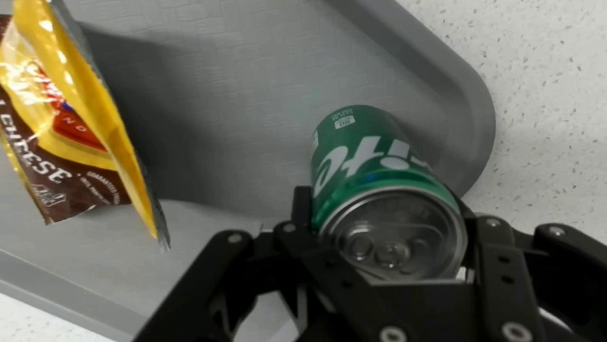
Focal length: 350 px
distance camera to the green can near (370, 161) = 13.6 centimeters.
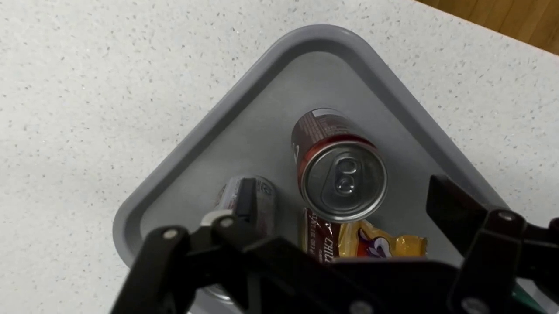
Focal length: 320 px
distance camera to the red can near (321, 127) = 22.2 centimeters.
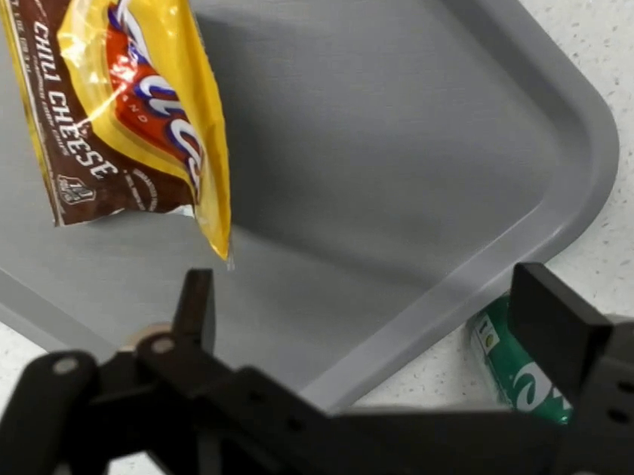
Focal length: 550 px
distance camera to the grey tray near (389, 127) = 27.9 centimeters.
